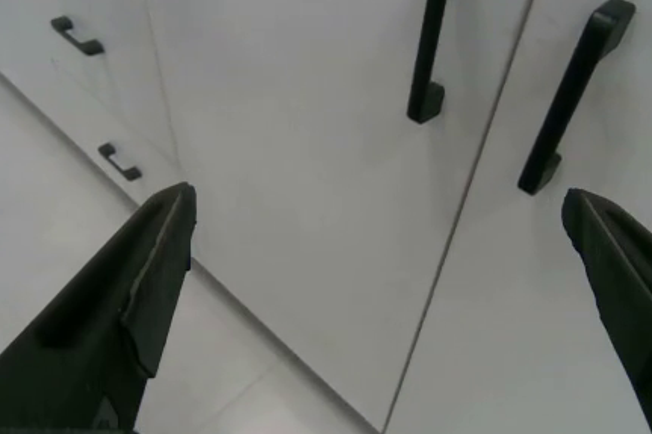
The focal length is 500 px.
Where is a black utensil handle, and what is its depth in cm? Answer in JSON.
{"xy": [91, 47], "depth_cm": 60.9}
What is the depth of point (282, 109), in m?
0.398
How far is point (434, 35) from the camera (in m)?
0.250
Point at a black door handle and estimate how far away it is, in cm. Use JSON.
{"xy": [605, 27], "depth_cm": 19.7}
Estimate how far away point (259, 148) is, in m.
0.452
